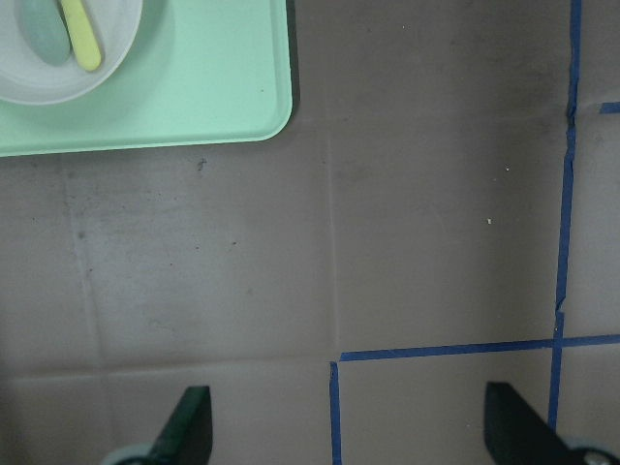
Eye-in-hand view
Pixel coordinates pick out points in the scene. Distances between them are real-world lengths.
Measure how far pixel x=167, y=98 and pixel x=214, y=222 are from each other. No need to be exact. 12 centimeters
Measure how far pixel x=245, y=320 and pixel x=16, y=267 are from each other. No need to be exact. 23 centimeters
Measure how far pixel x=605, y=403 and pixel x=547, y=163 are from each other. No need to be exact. 28 centimeters
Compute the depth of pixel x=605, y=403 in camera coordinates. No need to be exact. 49 centimeters
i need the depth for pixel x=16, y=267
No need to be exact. 45 centimeters
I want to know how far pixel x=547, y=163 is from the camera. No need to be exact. 44 centimeters
